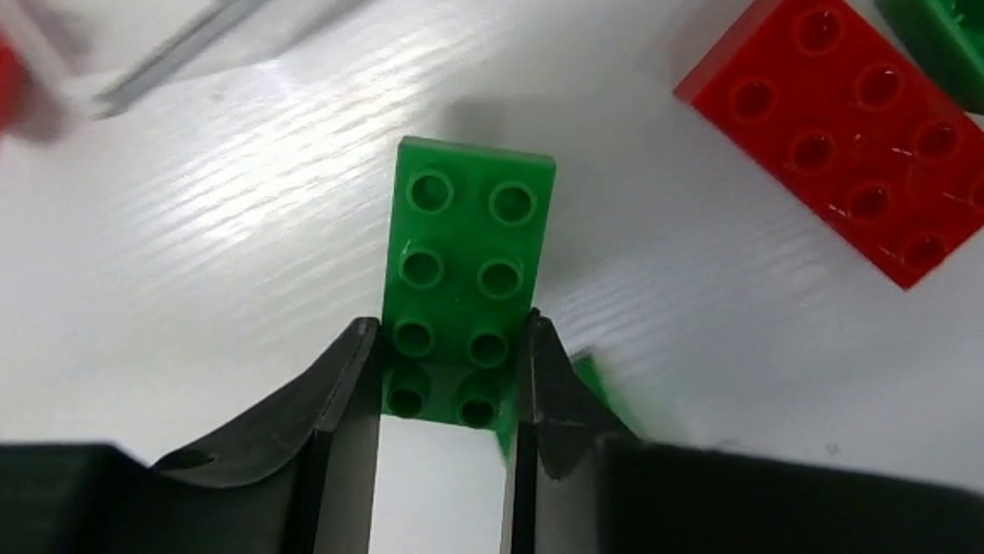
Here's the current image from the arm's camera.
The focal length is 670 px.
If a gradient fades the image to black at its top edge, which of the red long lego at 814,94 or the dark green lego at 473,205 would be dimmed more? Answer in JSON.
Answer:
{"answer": "the red long lego"}
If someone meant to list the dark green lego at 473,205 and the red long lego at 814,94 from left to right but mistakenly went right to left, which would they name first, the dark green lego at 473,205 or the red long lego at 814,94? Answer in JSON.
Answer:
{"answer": "the red long lego"}
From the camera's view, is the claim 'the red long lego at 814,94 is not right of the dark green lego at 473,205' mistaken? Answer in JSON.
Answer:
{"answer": "yes"}
